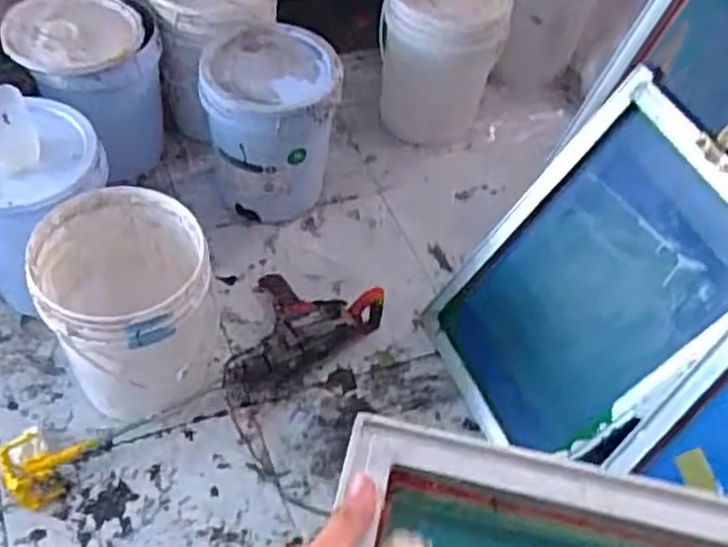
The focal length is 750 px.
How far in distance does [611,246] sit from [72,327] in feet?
3.136

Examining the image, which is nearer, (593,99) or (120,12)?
(593,99)

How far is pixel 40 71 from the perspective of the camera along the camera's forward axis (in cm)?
169.9

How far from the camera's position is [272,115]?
5.268 ft

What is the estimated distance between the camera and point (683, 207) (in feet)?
4.181

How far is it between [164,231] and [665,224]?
91.8cm

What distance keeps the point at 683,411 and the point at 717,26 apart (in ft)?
1.892

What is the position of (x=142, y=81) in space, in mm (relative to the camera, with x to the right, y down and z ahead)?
(-544, -468, 1845)

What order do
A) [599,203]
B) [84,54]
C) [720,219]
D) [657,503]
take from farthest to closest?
[84,54]
[599,203]
[720,219]
[657,503]

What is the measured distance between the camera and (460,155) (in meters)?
2.070

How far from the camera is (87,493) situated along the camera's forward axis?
1422mm

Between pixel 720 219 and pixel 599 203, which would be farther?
pixel 599 203

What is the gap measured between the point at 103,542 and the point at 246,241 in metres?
0.798

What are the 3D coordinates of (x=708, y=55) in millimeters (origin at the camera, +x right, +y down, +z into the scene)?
(528, -332, 1204)

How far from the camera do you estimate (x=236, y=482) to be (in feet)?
4.848

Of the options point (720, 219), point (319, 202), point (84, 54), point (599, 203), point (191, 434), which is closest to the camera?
point (720, 219)

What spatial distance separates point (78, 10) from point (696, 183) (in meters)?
1.510

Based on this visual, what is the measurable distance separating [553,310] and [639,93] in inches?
16.50

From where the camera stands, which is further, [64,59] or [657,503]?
[64,59]

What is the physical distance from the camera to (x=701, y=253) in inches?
49.22

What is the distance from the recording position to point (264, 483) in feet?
4.856

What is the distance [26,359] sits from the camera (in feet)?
5.264

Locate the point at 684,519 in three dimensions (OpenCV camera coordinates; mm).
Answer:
(169, 130, 396)
